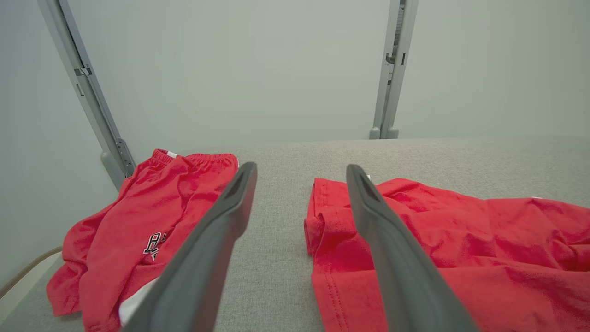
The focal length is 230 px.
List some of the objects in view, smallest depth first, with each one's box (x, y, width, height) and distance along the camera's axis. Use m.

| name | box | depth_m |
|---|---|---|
| red cloth garment | [304, 179, 286, 153] | 0.193 |
| red cloth garment | [46, 149, 192, 183] | 0.209 |

